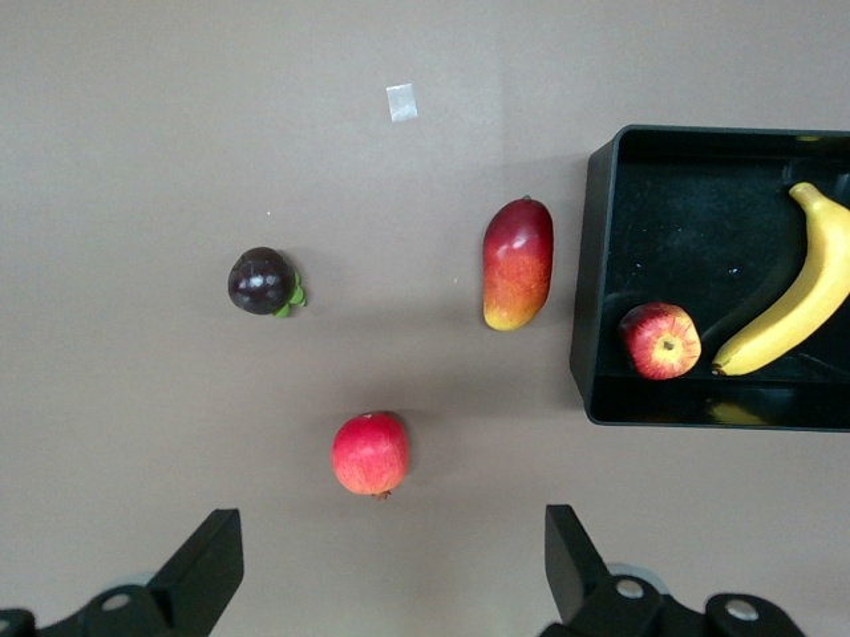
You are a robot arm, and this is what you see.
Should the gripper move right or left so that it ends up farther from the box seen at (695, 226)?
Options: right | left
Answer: left
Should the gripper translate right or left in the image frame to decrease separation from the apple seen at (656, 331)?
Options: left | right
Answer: right
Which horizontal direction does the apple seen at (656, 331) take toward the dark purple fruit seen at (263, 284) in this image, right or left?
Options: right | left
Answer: left
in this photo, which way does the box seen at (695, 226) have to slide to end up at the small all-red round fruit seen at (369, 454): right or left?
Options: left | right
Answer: left
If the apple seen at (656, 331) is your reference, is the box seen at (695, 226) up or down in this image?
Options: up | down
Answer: up
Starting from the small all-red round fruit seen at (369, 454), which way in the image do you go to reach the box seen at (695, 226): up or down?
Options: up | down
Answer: up
